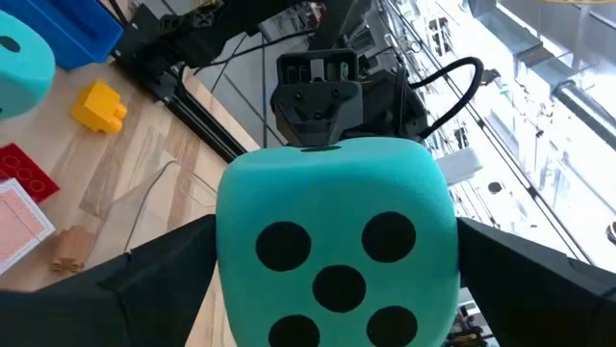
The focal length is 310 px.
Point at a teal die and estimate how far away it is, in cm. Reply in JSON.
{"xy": [337, 235], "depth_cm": 9.6}
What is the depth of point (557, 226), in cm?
378.7
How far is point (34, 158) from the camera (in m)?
0.359
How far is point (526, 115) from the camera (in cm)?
389.5
